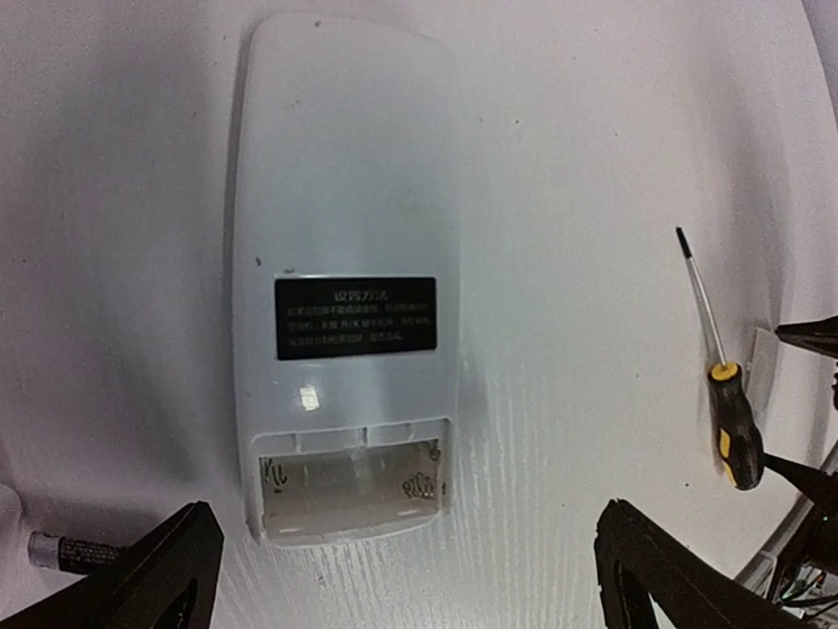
Straight-line distance from the fingertips of the gripper to the black label: greater than 20 millimetres?
Options: Yes | No

Yes

Does the distance from the fingertips to the remote control, in a straight line, come to at most 60 millimetres?
Options: Yes | No

No

